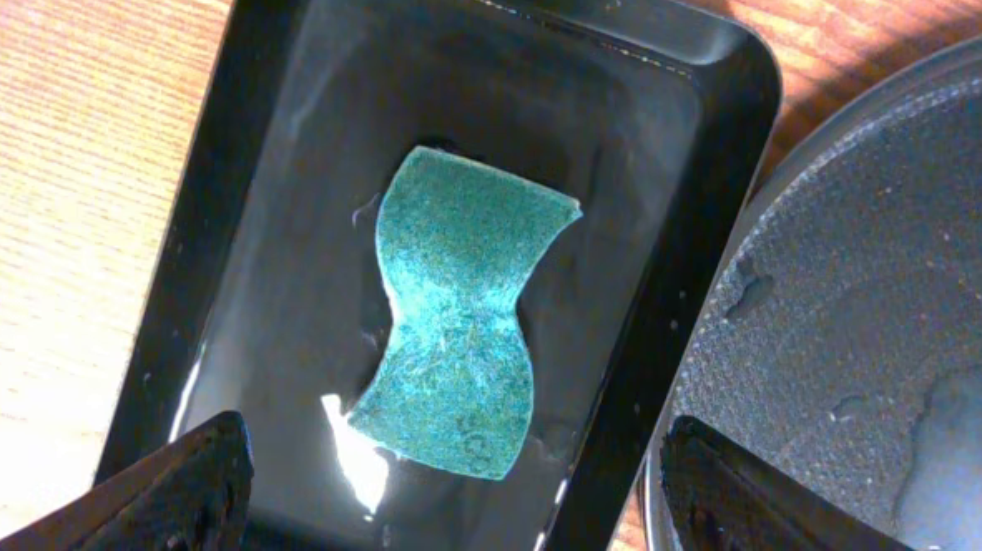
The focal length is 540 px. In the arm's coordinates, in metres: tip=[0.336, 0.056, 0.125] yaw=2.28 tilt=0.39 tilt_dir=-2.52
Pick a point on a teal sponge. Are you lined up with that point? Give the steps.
Teal sponge: at (457, 332)
Going straight down, the gripper lands at: (445, 322)
Gap right in the image ≈ 0.005 m
Gap up in the image ≈ -0.004 m
Image right, in the arm's axes = (cos(yaw), sin(yaw)) = (cos(2.28), sin(2.28)) = (-0.651, 0.759)
Image up, in the arm's axes = (-sin(yaw), cos(yaw)) = (-0.759, -0.651)
Move = gap right × image right + gap up × image up = 0.005 × (-0.651, 0.759) + (-0.004) × (-0.759, -0.651) = (0.000, 0.006) m
New position = tip + move = (0.336, 0.056) + (0.000, 0.006) = (0.336, 0.062) m
Distance to move = √(0.000² + 0.006²) = 0.006 m
Lined up (within 0.02 m)? 0.006 < 0.02, so yes
